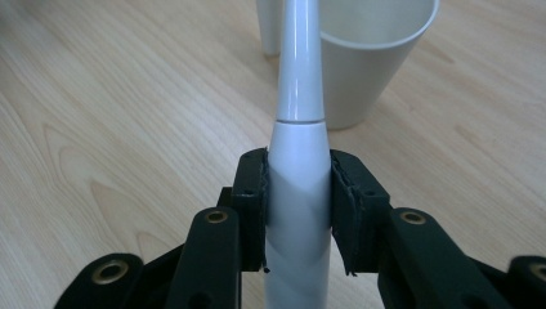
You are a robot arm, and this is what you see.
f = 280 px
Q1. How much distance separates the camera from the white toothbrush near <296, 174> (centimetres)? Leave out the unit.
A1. 8.6

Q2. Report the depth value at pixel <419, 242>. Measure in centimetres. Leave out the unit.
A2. 6.0

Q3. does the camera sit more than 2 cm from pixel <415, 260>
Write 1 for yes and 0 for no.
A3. 1

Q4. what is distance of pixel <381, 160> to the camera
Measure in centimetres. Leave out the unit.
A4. 21.1

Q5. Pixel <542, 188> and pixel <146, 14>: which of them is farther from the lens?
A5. pixel <146, 14>

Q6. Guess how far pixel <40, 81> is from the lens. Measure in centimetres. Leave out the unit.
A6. 24.4

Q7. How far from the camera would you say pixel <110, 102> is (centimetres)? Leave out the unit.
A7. 23.5

